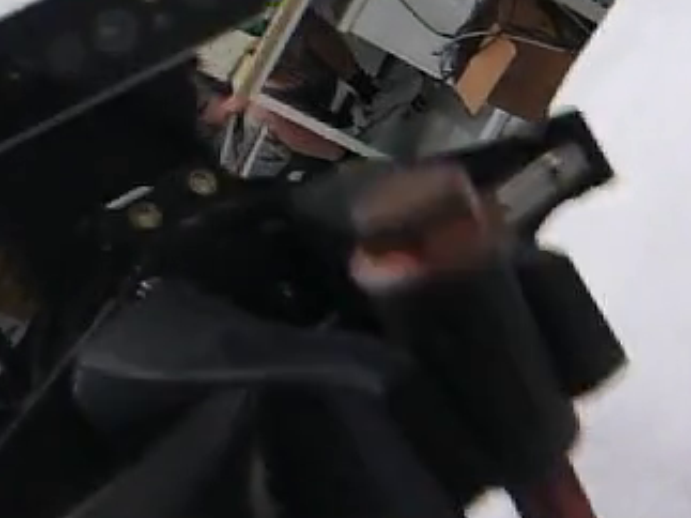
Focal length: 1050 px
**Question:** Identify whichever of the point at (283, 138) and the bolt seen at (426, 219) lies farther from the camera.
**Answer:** The point at (283, 138).

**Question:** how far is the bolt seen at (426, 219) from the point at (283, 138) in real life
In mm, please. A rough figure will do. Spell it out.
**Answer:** Two thousand eight hundred ninety-six millimetres.

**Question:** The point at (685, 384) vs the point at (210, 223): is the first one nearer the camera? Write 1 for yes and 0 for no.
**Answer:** 0

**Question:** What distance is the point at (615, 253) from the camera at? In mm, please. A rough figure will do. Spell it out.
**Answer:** Five hundred twenty-eight millimetres.

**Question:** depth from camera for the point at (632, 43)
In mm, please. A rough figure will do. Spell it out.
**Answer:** Six hundred twelve millimetres.

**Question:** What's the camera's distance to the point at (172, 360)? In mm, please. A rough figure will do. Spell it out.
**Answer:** One hundred forty-four millimetres.

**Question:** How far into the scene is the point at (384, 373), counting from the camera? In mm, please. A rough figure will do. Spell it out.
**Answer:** One hundred thirty-two millimetres.

